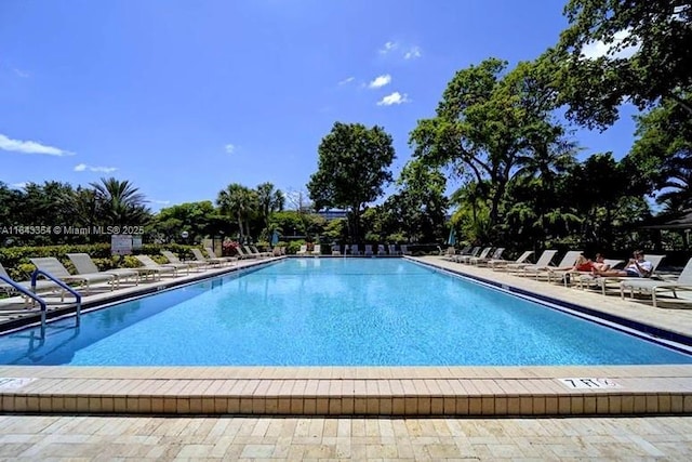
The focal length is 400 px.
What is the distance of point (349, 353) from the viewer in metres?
5.34

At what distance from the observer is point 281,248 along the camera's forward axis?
92.2 ft

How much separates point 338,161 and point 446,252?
1006 cm

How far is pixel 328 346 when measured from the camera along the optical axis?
565 cm

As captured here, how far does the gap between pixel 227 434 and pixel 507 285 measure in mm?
8945

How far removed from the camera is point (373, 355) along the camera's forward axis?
5266 millimetres

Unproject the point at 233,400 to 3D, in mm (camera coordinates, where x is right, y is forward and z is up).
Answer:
(-826, 2953, -1240)

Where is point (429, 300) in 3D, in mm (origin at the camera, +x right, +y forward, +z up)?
(1988, 9586, -1641)

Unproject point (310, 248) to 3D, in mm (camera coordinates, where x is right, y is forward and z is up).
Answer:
(-2562, 29469, -1261)

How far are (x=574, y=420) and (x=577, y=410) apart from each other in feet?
0.36

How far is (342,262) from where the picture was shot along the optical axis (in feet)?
75.7

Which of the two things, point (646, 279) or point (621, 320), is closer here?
point (621, 320)

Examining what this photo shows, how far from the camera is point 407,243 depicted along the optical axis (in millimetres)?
31000

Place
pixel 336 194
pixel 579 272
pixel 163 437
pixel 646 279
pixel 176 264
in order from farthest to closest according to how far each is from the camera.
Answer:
pixel 336 194 → pixel 176 264 → pixel 579 272 → pixel 646 279 → pixel 163 437

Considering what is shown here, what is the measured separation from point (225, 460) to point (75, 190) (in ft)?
104

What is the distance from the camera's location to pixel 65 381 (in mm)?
3240

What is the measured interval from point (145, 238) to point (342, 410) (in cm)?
3276

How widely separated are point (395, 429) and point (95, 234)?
27.6 meters

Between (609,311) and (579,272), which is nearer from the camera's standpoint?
(609,311)

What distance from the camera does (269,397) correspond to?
295 centimetres

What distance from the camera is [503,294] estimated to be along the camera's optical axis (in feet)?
32.7

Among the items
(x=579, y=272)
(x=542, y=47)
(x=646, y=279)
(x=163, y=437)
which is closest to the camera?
(x=163, y=437)

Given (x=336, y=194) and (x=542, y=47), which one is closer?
(x=542, y=47)
